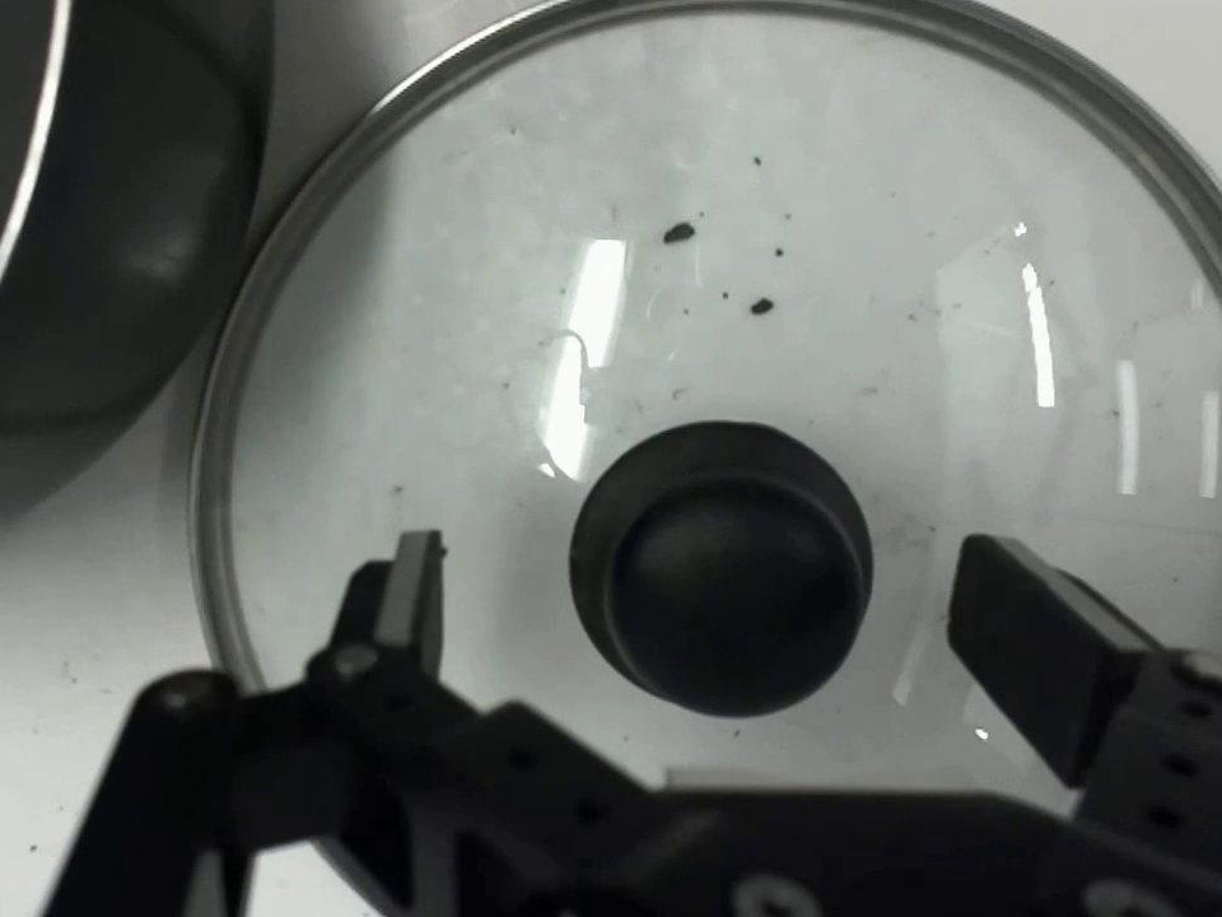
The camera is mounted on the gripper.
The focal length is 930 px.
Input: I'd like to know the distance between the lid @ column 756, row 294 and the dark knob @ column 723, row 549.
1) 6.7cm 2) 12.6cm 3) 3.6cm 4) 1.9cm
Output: 1
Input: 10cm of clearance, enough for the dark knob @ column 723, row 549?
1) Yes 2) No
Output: 1
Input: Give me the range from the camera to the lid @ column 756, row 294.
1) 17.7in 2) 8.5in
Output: 2
